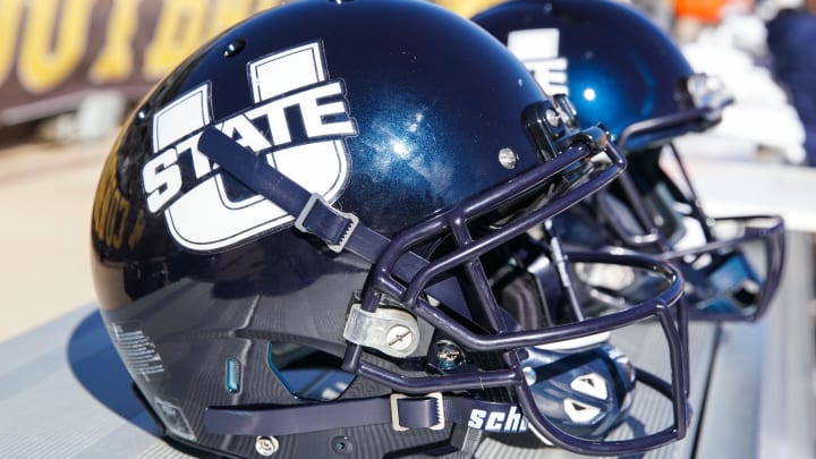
<question>What's the 3D distance the chin strap webbing located at (367, 415) to the white utah state logo located at (257, 134), in mm? Digits only.</question>
<answer>166</answer>
<question>Tell me how far into the scene the chin strap webbing located at (367, 415) sits, measured from the camera. I need it in mm. Digits only.</question>
<answer>715</answer>
<question>does the camera sit more than 550 millimeters from the white utah state logo located at (257, 134)
Yes or no?</question>
<answer>Yes</answer>
<question>Is the spot at pixel (613, 385) or is the chin strap buckle located at (326, 222) the farther one from the camera?</question>
<answer>spot at pixel (613, 385)</answer>
<question>The spot at pixel (137, 176) vs the spot at pixel (561, 70): is the first one farther from the camera? Yes or no?</question>
<answer>No</answer>
<question>I need to know if the spot at pixel (291, 75) is closer than 500 millimeters to the camera. Yes or no?</question>
<answer>No</answer>
<question>I'm wondering how far the spot at pixel (137, 176) is from the chin strap buckle located at (326, 222). I need it in mm. Digits only.</question>
<answer>126</answer>
